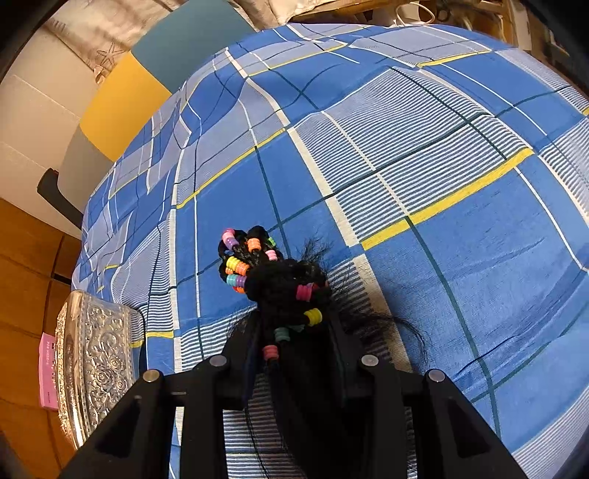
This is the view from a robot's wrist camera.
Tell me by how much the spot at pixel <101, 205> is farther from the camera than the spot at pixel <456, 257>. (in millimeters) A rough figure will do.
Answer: 398 millimeters
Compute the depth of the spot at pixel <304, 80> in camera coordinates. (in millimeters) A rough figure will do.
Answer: 212 millimeters
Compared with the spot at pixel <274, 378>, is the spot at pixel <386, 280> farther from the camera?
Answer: yes
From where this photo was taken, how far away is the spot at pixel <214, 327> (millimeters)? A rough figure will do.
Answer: 164 millimeters
